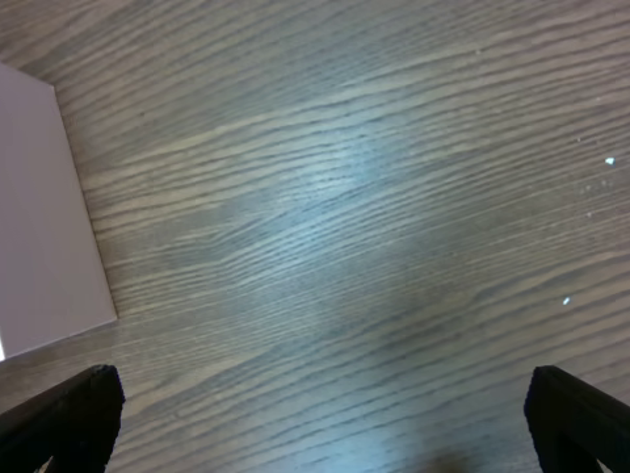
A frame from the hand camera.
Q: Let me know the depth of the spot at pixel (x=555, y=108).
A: 28.3cm.
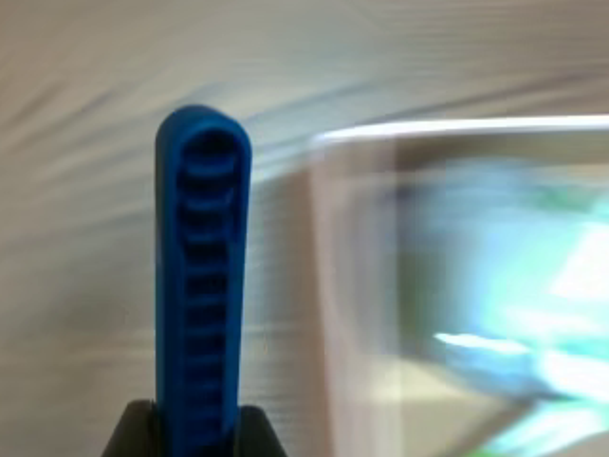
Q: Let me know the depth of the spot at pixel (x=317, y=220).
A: 31.3cm.
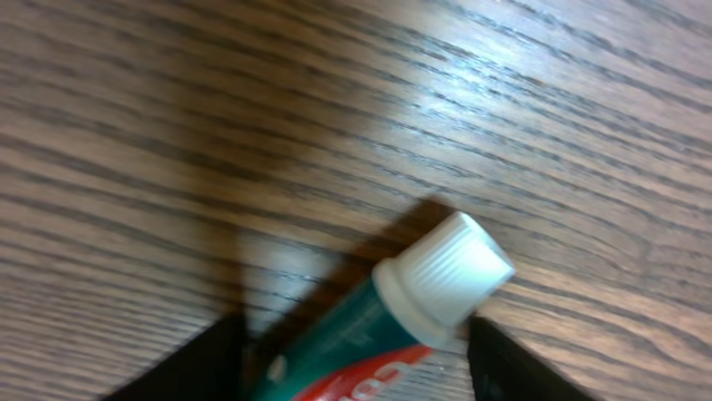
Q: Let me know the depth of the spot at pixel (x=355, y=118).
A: 7.8cm.
